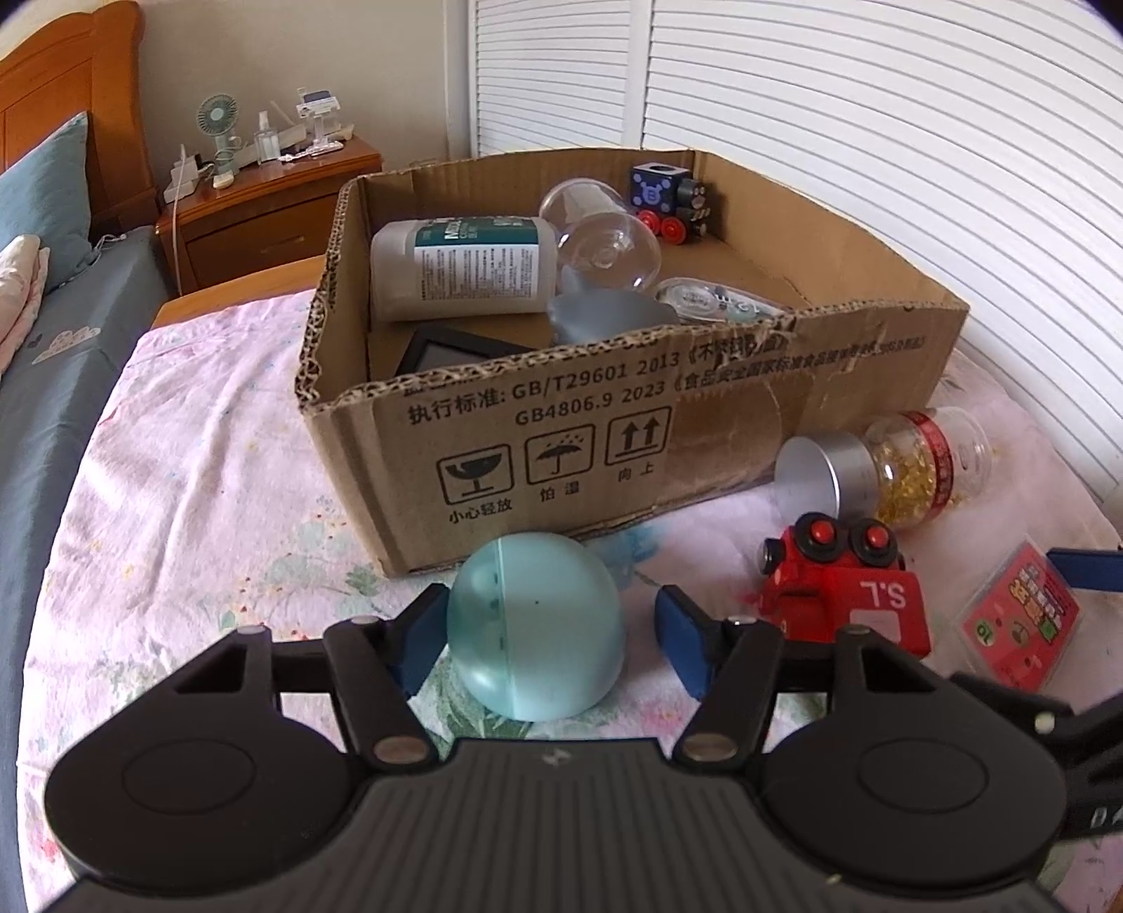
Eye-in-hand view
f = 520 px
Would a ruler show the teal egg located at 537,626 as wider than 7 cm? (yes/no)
no
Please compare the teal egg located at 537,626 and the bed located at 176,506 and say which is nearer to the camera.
the teal egg
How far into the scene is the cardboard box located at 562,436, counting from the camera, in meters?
0.143 m
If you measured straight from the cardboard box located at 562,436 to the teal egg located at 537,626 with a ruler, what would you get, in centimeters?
5.1 cm
